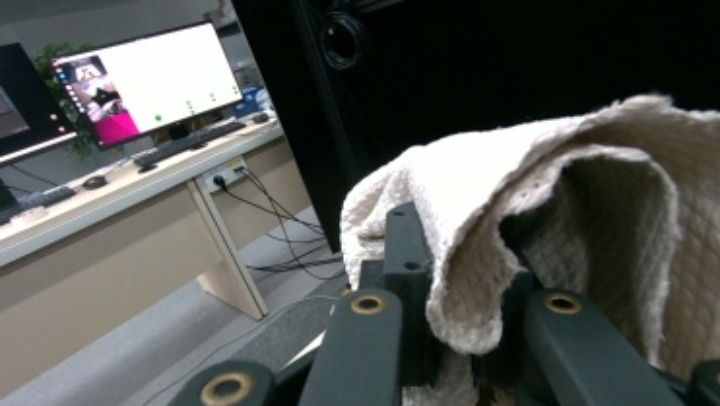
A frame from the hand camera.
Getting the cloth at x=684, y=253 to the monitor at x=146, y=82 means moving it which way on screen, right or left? Left.
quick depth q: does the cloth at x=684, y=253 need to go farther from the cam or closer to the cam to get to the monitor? Farther.
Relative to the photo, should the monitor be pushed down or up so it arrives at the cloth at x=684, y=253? Down.
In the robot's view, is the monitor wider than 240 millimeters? Yep.
